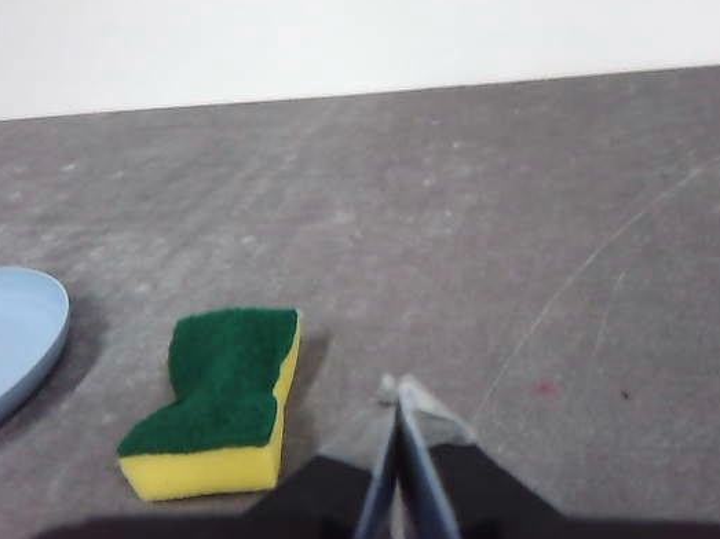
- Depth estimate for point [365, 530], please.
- About 8.7 cm
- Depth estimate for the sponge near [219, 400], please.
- About 28.3 cm
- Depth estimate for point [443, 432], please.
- About 10.4 cm
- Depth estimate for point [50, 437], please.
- About 33.2 cm
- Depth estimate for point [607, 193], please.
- About 46.0 cm
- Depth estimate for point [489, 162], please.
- About 54.1 cm
